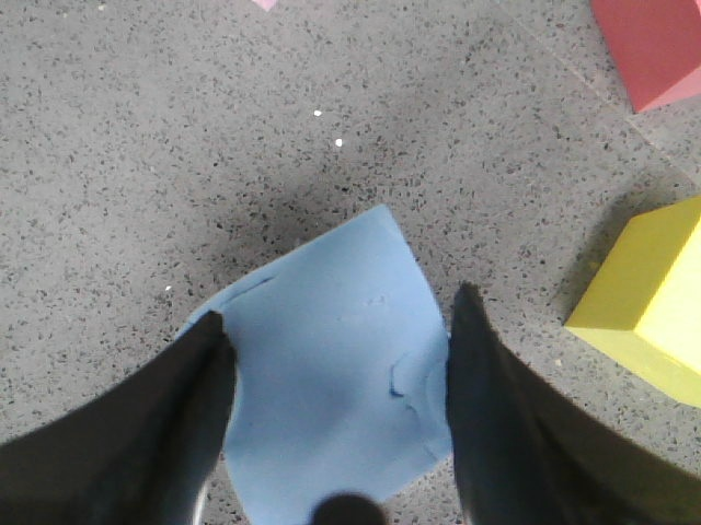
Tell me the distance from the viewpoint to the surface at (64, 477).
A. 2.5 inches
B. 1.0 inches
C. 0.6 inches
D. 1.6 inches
A
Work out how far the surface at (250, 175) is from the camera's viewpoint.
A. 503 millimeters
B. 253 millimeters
B
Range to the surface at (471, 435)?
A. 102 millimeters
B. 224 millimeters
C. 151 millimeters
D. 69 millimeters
A
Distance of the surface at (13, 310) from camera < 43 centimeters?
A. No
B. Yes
B
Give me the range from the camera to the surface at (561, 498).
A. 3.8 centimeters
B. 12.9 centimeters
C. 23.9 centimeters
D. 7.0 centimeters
D
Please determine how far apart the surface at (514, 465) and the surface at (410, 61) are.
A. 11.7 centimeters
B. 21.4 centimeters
B
